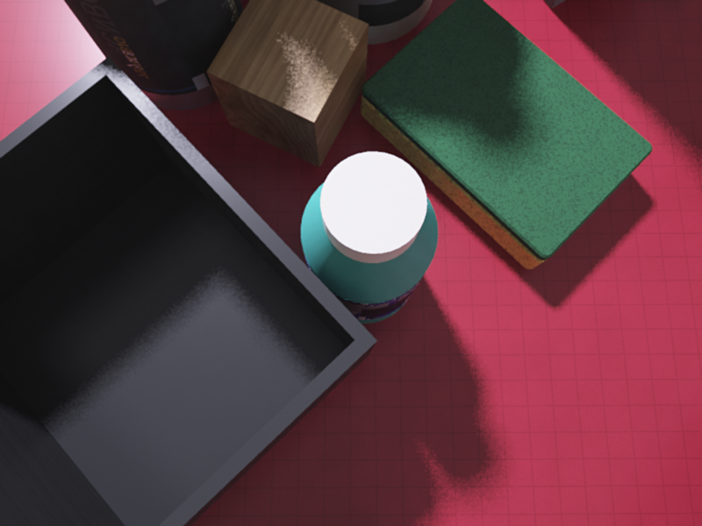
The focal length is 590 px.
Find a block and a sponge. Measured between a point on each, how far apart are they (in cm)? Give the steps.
Block: pixel (291, 74), depth ≈ 23.7 cm
Sponge: pixel (502, 129), depth ≈ 25.6 cm
Offset across the image ≈ 9.1 cm
Depth offset = 25.6 - 23.7 = 1.9 cm
Straight-line distance = √(offset across the image² + depth offset²) = √(9.1² + 1.9²) = 9.3 cm
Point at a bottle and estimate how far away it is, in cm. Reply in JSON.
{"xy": [370, 234], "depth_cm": 16.6}
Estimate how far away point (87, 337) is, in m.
0.260
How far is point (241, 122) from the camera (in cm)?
27.3
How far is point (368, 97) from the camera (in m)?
0.260
